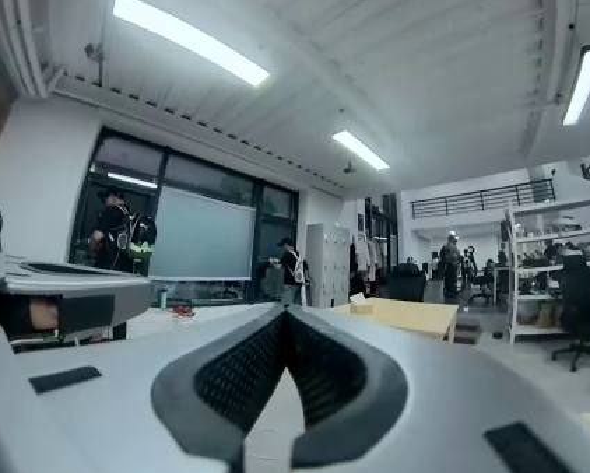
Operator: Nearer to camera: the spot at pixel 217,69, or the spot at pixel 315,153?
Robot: The spot at pixel 217,69 is closer to the camera.
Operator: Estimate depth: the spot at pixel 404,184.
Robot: It's about 370 cm away.
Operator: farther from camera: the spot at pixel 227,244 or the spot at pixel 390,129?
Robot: I'd go with the spot at pixel 227,244.
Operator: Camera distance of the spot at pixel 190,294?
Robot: The depth is 276 cm.
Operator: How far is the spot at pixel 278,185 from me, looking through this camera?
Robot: The depth is 383 cm.
